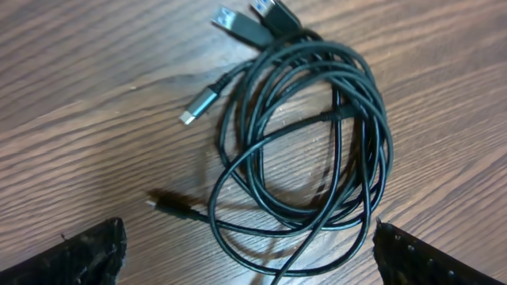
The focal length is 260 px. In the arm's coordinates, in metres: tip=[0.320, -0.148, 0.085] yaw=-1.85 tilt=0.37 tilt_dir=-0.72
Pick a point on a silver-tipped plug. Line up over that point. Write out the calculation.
Silver-tipped plug: at (199, 104)
Going straight down, the gripper lands at: (232, 177)
Offset right in the image ~ -0.022 m
Offset up in the image ~ 0.049 m
Image right, in the arm's axes = (cos(yaw), sin(yaw)) = (cos(-1.85), sin(-1.85)) = (-0.276, -0.961)
Image up, in the arm's axes = (-sin(yaw), cos(yaw)) = (0.961, -0.276)
Move = offset right * image right + offset up * image up = -0.022 * (-0.276, -0.961) + 0.049 * (0.961, -0.276) = (0.053, 0.008) m
New position = tip + move = (0.320, -0.148) + (0.053, 0.008) = (0.373, -0.140) m
Length of the move = sqrt(0.053**2 + 0.008**2) = 0.054 m
Lined up to begin with (within 0.02 m)? 0.054 >= 0.02, so no
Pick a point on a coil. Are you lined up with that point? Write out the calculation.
Coil: at (382, 150)
Going straight down, the gripper lands at: (232, 177)
Offset right in the image ~ 0.107 m
Offset up in the image ~ 0.018 m
Image right, in the arm's axes = (cos(yaw), sin(yaw)) = (cos(-1.85), sin(-1.85)) = (-0.276, -0.961)
Image up, in the arm's axes = (-sin(yaw), cos(yaw)) = (0.961, -0.276)
Move = offset right * image right + offset up * image up = 0.107 * (-0.276, -0.961) + 0.018 * (0.961, -0.276) = (-0.012, -0.108) m
New position = tip + move = (0.320, -0.148) + (-0.012, -0.108) = (0.308, -0.256) m
Length of the move = sqrt((-0.012)**2 + (-0.108)**2) = 0.109 m
Lined up (within 0.02 m)? 0.109 >= 0.02, so no
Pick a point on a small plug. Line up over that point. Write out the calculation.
Small plug: at (167, 205)
Going straight down, the gripper lands at: (232, 177)
Offset right in the image ~ -0.044 m
Offset up in the image ~ -0.019 m
Image right, in the arm's axes = (cos(yaw), sin(yaw)) = (cos(-1.85), sin(-1.85)) = (-0.276, -0.961)
Image up, in the arm's axes = (-sin(yaw), cos(yaw)) = (0.961, -0.276)
Move = offset right * image right + offset up * image up = -0.044 * (-0.276, -0.961) + (-0.019) * (0.961, -0.276) = (-0.006, 0.048) m
New position = tip + move = (0.320, -0.148) + (-0.006, 0.048) = (0.314, -0.100) m
Length of the move = sqrt((-0.006)**2 + 0.048**2) = 0.048 m
Lined up to begin with (within 0.02 m)? 0.048 >= 0.02, so no
